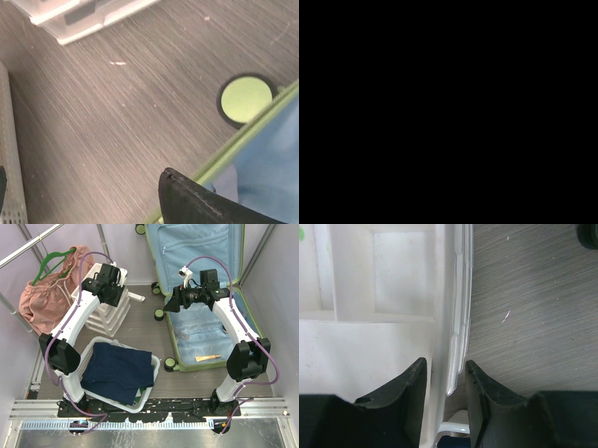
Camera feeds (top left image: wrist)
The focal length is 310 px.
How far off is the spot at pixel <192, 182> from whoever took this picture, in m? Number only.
0.123
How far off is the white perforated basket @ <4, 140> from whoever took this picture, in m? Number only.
0.395
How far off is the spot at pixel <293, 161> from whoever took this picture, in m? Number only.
0.331
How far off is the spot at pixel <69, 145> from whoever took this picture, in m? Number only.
0.421
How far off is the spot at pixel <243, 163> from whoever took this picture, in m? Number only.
0.285
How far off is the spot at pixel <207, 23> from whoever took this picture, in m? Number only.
0.409
